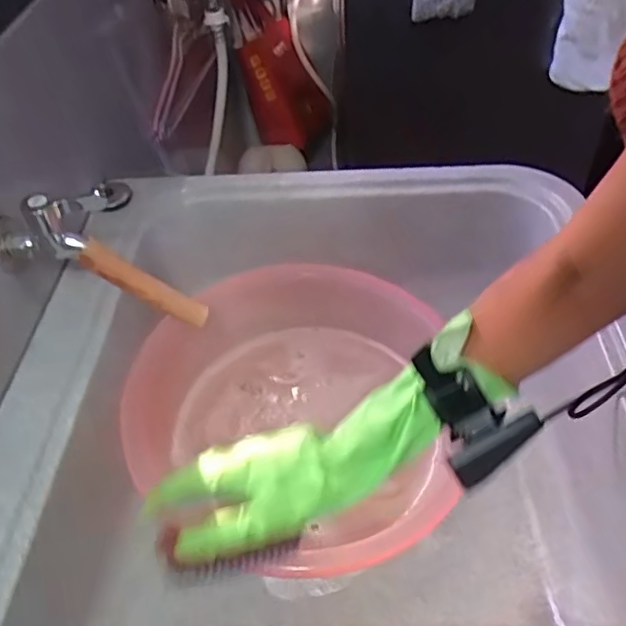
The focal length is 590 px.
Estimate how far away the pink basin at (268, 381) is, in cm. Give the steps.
Edge pixels: (120, 438), (448, 438)
Physical size ~ 34.9 cm
Size in pixels = 448 - 120 = 328 px
Distance from the camera = focal length * physical size / size in pixels = 590 * 34.9 / 328 = 62.8 cm
